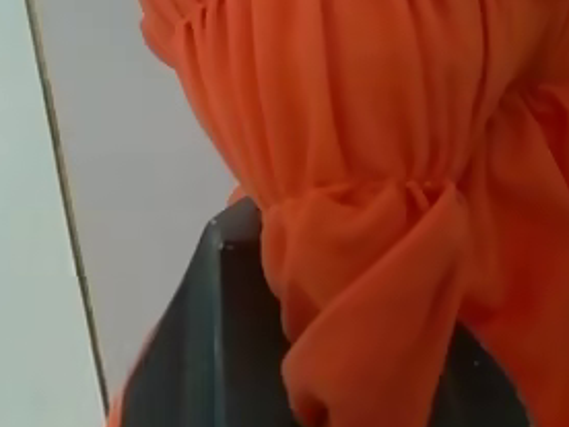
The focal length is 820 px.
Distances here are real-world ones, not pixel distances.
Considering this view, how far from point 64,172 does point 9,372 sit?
0.091m

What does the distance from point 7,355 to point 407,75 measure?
321 millimetres

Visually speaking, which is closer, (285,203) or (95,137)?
(285,203)

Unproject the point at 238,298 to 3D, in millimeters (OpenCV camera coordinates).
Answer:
(-4, 7, 66)

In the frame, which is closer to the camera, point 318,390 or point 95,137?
point 318,390

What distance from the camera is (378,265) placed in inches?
2.45

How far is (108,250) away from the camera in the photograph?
1.116ft

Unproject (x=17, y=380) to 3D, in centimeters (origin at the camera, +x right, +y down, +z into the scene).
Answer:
(-11.5, 7.2, 34.5)

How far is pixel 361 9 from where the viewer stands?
66 mm

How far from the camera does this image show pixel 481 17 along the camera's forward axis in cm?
7.0

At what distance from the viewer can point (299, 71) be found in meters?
0.065

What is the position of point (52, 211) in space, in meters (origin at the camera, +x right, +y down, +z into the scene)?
(-0.104, -0.001, 0.356)

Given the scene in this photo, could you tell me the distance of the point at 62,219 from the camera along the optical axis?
0.352 m

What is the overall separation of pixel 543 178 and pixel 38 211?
29.8 centimetres

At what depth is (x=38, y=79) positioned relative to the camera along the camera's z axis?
0.375 metres

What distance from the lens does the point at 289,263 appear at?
6.4 cm

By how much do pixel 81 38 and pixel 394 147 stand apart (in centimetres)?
33.1

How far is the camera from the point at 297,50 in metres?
0.065

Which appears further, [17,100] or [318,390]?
[17,100]

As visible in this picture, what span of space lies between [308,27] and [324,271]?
1.9 cm
